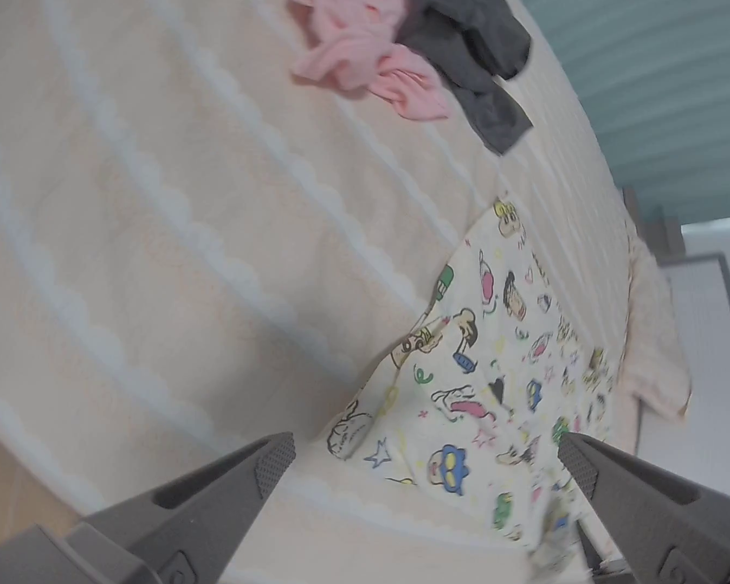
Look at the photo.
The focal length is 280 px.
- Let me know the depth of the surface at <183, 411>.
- 13.6 cm
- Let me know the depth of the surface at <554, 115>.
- 50.5 cm
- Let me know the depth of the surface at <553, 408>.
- 32.0 cm
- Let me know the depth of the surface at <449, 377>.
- 20.8 cm
